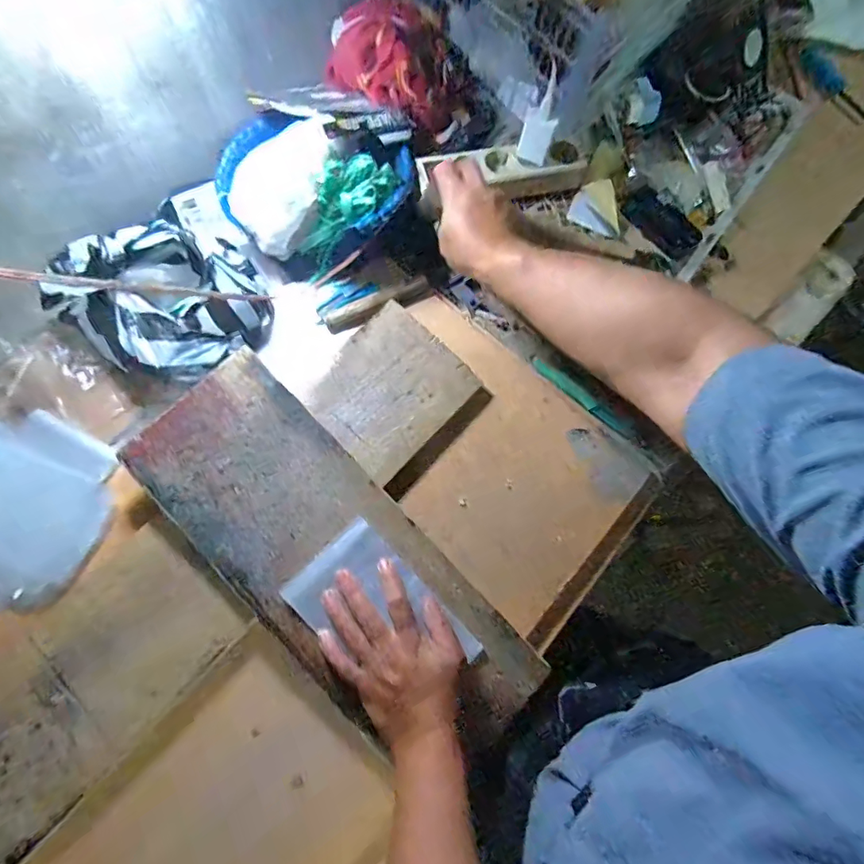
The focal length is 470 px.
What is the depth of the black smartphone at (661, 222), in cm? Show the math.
Edges: (626, 193), (694, 250)
True size parallel to the image plane ≈ 12.6 cm
Size in pixels = sqrt((694 - 626)^2 + (250 - 193)^2) = 89 px
Distance = focal length * true size / size in pixels = 470 * 12.6 / 89 = 66.5 cm
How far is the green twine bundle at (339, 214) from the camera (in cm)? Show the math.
Edges: (396, 176), (312, 282)
True size parallel to the image plane ≈ 16.3 cm
Size in pixels = sqrt((396 - 312)^2 + (282 - 176)^2) = 135 px
Distance = focal length * true size / size in pixels = 470 * 16.3 / 135 = 56.7 cm
